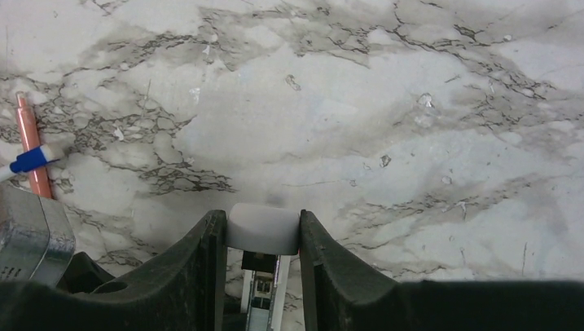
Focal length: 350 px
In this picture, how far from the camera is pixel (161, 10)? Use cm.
23.4 cm
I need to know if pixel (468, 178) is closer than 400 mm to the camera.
yes
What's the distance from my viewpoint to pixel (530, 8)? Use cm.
21.9 cm
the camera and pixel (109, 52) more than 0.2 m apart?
yes
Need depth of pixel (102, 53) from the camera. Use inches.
9.4 in
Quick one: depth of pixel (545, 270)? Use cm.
23.6 cm
